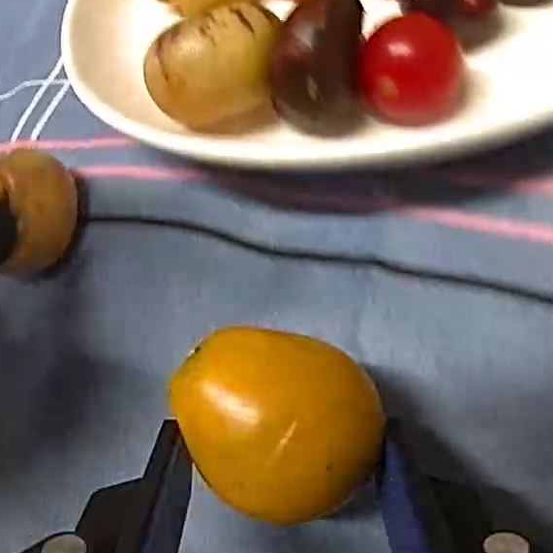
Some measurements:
* **the big yellow-orange fruit @ (x=282, y=420) real width:** 4.0 cm
* **depth at the red tomato-like fruit @ (x=411, y=62):** 14.5 cm
* **depth at the white plate:** 15.8 cm
* **the big yellow-orange fruit @ (x=282, y=420) z distance from camera:** 10.1 cm
